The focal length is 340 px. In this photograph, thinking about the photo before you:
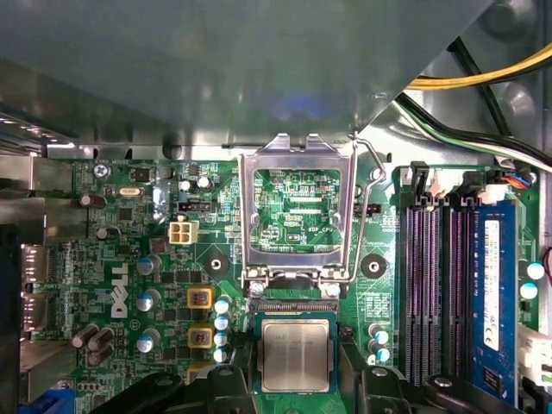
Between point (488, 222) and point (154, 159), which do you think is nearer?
point (488, 222)

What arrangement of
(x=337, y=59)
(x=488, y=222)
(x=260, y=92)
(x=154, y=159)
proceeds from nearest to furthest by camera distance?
(x=337, y=59)
(x=260, y=92)
(x=488, y=222)
(x=154, y=159)

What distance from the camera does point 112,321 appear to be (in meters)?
0.16

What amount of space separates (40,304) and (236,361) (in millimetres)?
103

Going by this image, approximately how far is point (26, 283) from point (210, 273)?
86mm

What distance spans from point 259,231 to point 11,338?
100mm

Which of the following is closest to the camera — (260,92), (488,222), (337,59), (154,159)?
(337,59)

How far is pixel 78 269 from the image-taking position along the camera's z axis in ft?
0.53

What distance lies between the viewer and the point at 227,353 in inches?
6.28

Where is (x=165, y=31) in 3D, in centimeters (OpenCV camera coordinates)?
(-2.1, -3.4, 6.4)

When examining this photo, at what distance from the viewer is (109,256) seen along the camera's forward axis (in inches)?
6.41

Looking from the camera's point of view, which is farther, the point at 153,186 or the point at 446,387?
the point at 153,186

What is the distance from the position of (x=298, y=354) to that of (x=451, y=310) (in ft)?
0.24

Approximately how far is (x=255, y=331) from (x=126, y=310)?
0.209 ft

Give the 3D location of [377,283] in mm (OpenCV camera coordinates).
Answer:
(48, 34, 163)

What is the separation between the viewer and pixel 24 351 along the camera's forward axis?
144mm

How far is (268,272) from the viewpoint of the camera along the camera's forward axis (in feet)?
0.52

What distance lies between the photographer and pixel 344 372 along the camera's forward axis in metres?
0.13

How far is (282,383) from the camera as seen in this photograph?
5.95 inches

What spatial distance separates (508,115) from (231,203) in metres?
0.15

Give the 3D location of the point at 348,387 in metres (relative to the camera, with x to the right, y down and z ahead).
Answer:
(0.026, 0.063, 0.120)

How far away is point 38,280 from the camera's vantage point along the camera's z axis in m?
0.16
